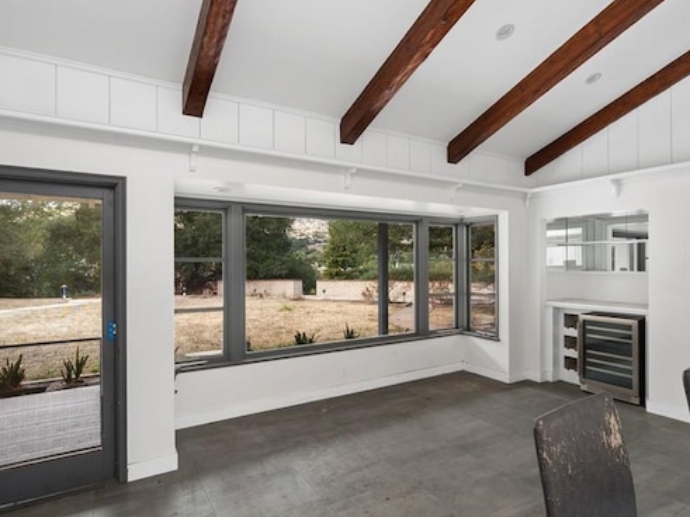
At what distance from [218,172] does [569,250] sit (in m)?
4.27

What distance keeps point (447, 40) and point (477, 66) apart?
405 millimetres

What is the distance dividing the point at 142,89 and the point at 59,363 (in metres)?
1.91

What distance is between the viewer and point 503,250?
5211mm

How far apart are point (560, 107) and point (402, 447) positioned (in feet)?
11.4

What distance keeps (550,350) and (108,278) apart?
469cm

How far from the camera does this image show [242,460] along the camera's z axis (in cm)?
328

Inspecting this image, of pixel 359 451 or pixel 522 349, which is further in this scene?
pixel 522 349

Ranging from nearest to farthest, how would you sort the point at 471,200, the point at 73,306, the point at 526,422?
1. the point at 73,306
2. the point at 526,422
3. the point at 471,200

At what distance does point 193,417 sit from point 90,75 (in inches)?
111

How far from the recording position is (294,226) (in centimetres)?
481

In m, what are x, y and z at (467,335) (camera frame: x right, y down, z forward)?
(1.60, 1.00, 5.69)

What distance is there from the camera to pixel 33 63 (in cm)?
284

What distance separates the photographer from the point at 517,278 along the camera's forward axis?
17.2 feet

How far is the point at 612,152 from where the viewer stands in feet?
14.7

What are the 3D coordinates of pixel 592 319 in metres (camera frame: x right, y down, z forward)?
(2.67, 0.66, 4.63)

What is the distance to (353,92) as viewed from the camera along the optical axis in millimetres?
3610

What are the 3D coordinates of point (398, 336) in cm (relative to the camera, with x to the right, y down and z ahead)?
(66, 95, 537)

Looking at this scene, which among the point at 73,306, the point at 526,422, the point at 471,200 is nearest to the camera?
the point at 73,306

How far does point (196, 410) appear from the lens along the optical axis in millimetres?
4045

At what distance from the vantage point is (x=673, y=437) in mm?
3460

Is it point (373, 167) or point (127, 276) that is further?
point (373, 167)

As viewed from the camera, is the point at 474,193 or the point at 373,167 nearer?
the point at 373,167
